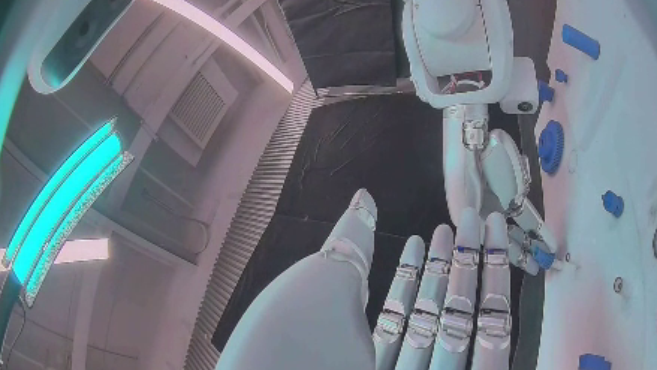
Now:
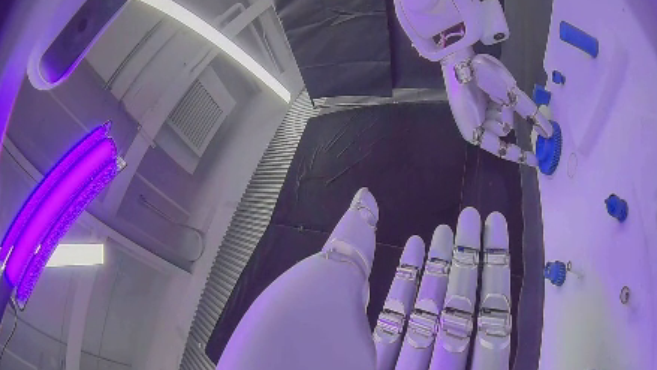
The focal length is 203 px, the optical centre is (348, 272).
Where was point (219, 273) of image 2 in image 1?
[224, 264]
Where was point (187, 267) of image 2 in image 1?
[193, 259]
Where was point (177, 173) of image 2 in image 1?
[180, 165]
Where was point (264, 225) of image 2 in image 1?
[268, 216]
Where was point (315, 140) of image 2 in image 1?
[318, 130]
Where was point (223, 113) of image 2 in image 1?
[226, 104]
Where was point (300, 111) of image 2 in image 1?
[303, 101]
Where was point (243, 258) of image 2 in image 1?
[248, 249]
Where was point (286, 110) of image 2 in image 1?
[289, 101]
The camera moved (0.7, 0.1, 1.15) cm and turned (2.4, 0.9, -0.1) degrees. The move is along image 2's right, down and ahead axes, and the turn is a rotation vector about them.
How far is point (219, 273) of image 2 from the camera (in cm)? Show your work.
Match in image 1: (224, 264)
Lens distortion: too large to triangulate
Estimated depth ≈ 119.6 cm
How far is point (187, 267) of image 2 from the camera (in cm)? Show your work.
Match in image 1: (193, 259)
Lens distortion: too large to triangulate
Estimated depth ≈ 132.6 cm
